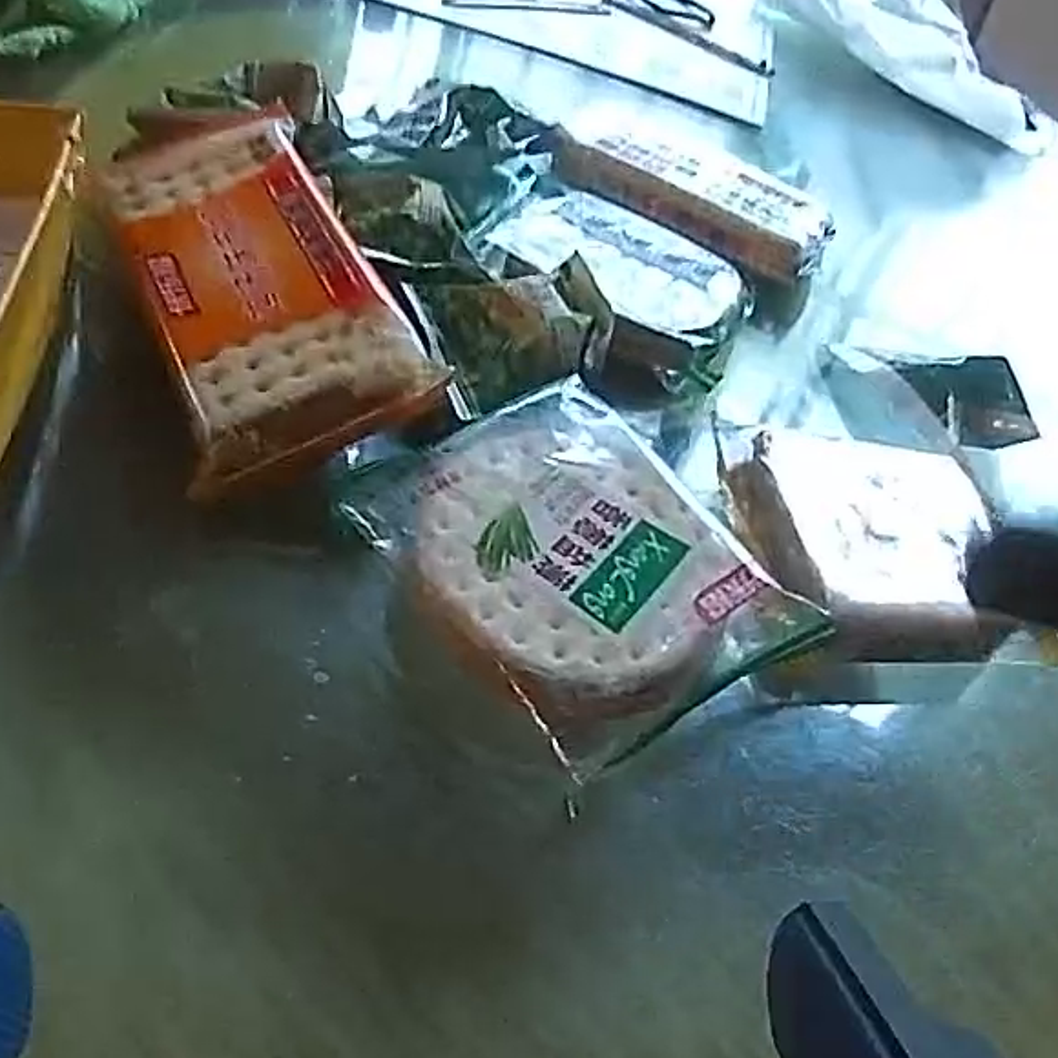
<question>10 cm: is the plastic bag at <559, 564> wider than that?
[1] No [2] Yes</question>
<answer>[1]</answer>
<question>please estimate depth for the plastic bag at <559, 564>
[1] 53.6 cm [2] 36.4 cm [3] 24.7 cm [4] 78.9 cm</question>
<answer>[3]</answer>
